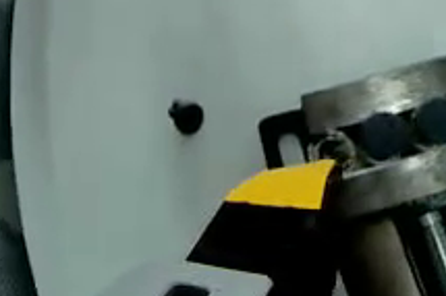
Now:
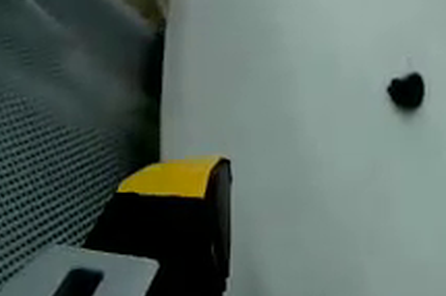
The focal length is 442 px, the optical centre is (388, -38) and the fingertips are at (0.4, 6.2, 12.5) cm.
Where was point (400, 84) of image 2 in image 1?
[179, 110]
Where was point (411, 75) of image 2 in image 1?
[190, 104]
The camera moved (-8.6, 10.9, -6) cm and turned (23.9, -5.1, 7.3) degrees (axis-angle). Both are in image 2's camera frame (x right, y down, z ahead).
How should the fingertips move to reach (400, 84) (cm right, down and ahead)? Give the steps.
In image 1: (179, 110)
Lens distortion: too large to triangulate
Depth ≈ 22.1 cm
Right of the camera ≈ 0.6 cm
Down from the camera ≈ 6.3 cm
Offset = (right, down, depth) - fingertips = (0.6, 6.3, 22.1) - (0.4, 6.2, 12.5) = (0.2, 0.1, 9.6) cm
If I closed now, would that point be between the fingertips? no
